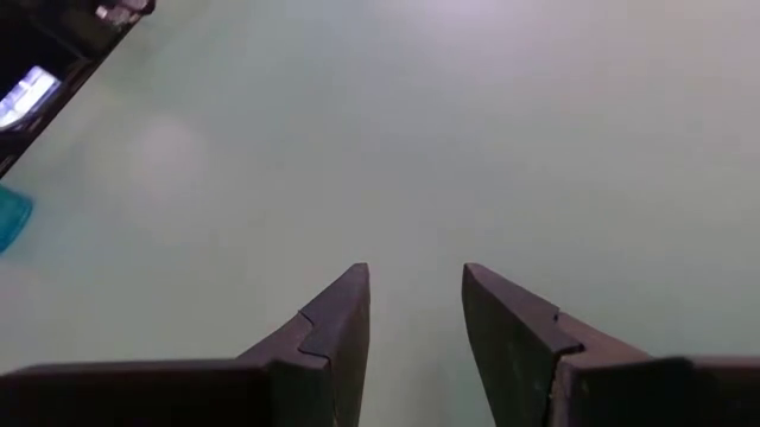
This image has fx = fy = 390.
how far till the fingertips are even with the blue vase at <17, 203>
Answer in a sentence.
Moving straight along its axis, the tool tip reaches the level of the blue vase at <17, 203> after 9.1in.
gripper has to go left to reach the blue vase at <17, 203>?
yes
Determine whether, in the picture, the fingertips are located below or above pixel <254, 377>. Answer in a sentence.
In the picture, the fingertips are above pixel <254, 377>.
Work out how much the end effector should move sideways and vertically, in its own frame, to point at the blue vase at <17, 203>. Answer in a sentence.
The sideways and vertical offset from the gripper's axis to the blue vase at <17, 203> is 13.7in to the left and 2.3in down.
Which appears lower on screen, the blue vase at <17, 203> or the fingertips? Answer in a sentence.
In the image, the fingertips appear lower than the blue vase at <17, 203>.
